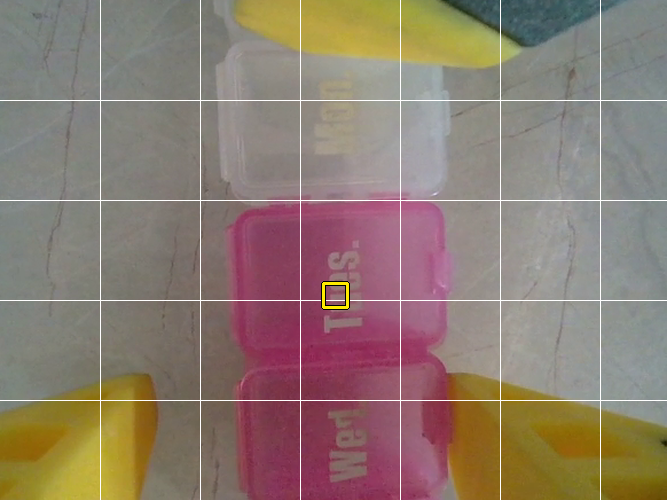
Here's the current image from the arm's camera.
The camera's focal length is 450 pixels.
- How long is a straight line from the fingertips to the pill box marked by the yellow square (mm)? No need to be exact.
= 26
